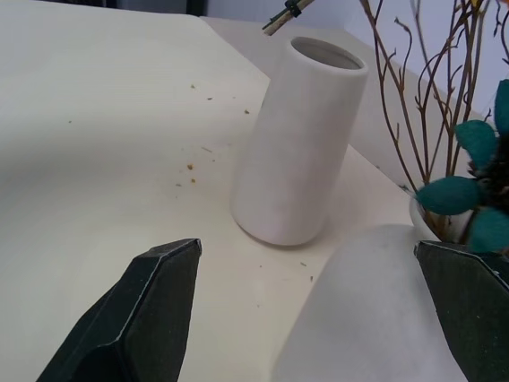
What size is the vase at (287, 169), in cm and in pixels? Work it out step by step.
Real size ≈ 14.9 cm
Edges: (265, 242), (327, 43)
Size in pixels = √((327 − 265)² + (242 − 43)²) = 208 px
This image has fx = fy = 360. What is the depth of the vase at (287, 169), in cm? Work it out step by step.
Depth = focal length × real size ÷ size in pixels = 360 × 14.9 ÷ 208 = 25.8 cm
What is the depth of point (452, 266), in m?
0.087
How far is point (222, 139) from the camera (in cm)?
39.0
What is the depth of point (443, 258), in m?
0.092
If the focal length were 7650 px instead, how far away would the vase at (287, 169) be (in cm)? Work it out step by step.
Depth = focal length × real size ÷ size in pixels = 7650 × 14.9 ÷ 208 = 548.0 cm
